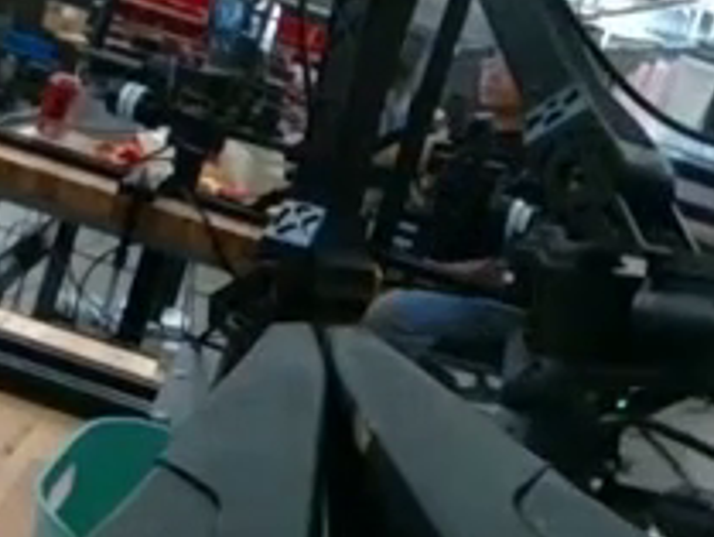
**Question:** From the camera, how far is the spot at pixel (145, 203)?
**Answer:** Roughly 182.2 cm.

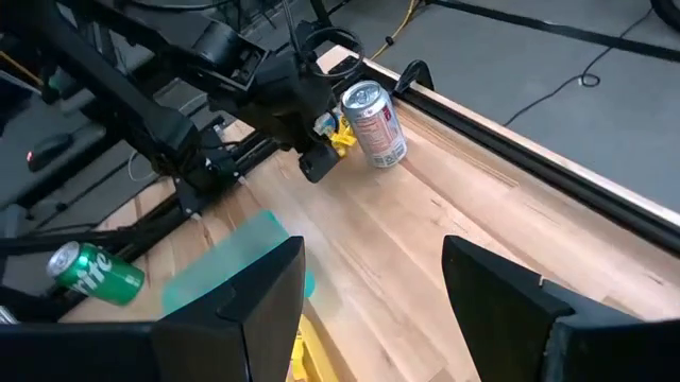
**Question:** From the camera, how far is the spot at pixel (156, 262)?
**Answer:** Roughly 60.5 cm.

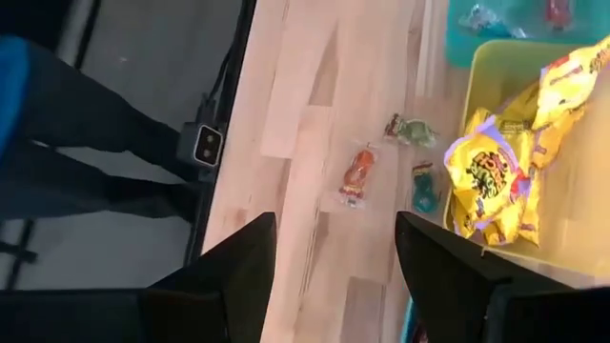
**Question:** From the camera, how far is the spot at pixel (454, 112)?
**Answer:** Roughly 34.0 cm.

